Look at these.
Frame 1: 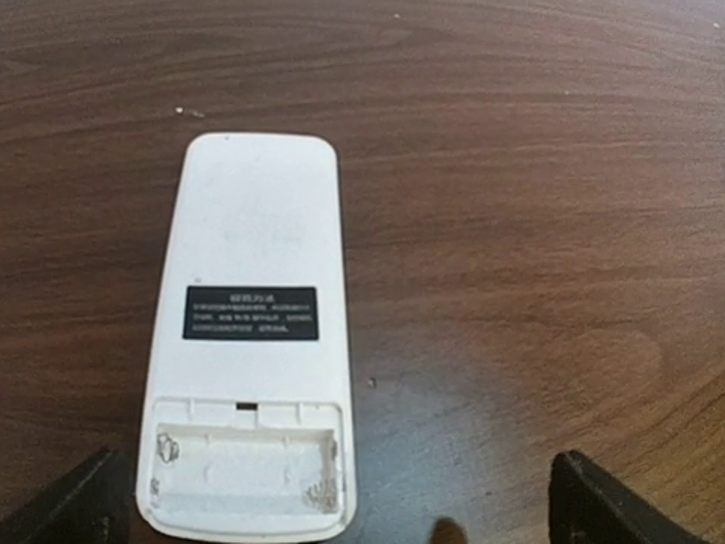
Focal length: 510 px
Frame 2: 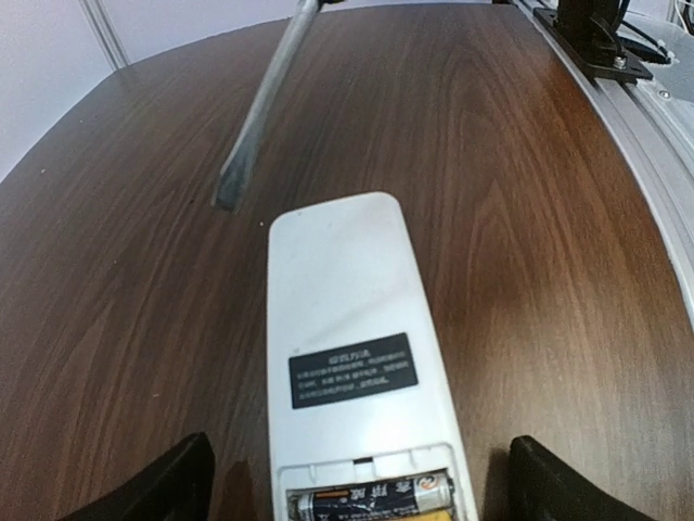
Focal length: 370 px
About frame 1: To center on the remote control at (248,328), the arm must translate left.
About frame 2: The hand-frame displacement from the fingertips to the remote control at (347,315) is 0 centimeters to the left, 3 centimeters up and 3 centimeters forward.
